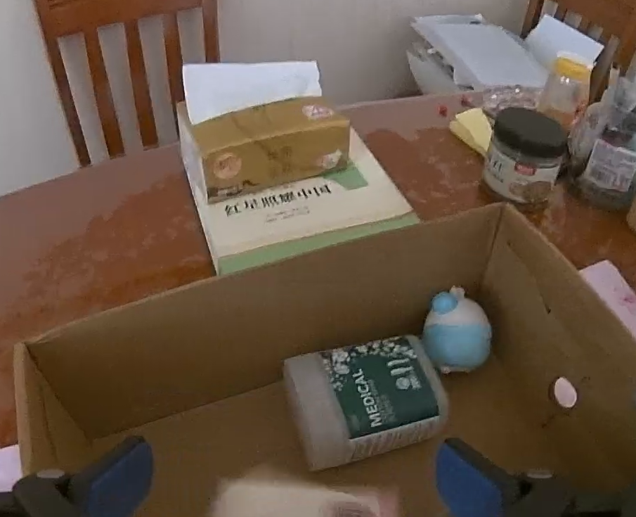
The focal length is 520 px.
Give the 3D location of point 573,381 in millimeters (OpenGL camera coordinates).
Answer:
(156, -71, -285)

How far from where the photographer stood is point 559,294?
281 millimetres

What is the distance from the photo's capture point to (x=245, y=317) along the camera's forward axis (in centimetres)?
28.1

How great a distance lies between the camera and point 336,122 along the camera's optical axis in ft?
1.444

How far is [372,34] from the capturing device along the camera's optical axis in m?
1.262

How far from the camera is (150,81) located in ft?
3.595

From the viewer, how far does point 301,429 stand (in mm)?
278

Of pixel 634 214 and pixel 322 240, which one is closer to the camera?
pixel 322 240

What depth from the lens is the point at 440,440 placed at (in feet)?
1.006

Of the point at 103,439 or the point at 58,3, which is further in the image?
the point at 58,3

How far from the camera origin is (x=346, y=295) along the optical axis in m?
0.303

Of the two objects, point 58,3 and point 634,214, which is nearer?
point 634,214

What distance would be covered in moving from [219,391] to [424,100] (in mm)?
477

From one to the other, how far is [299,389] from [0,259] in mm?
328

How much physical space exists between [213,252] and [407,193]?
0.647 feet

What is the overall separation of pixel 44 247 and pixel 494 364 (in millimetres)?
396

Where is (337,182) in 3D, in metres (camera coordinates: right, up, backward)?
(0.018, 0.068, -0.462)

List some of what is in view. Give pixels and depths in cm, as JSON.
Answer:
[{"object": "tissue box", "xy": [270, 148], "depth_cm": 42.6}, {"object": "cardboard box", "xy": [231, 313], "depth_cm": 27.5}, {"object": "little blue-and-white toy", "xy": [457, 333], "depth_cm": 31.7}, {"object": "green-labelled medical pack", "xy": [368, 401], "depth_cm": 28.0}]
